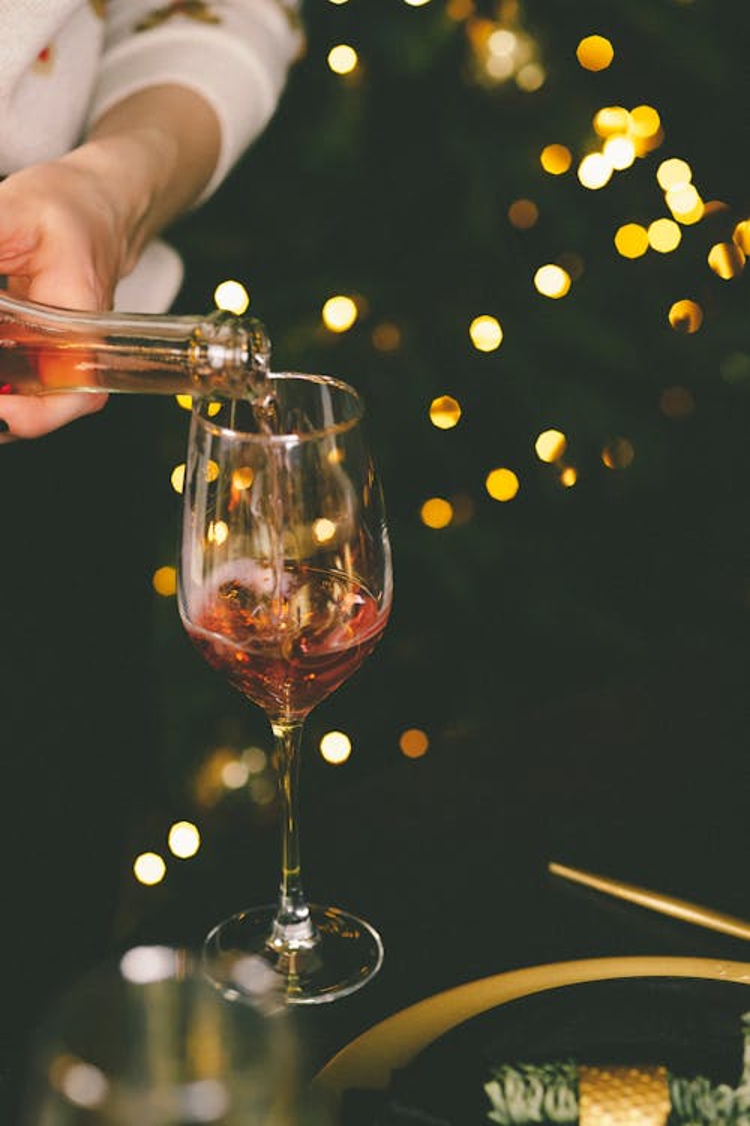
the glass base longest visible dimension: 0.06 m.
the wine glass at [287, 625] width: 0.07 m.
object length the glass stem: 0.08 m.
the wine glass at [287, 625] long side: 0.23 m.
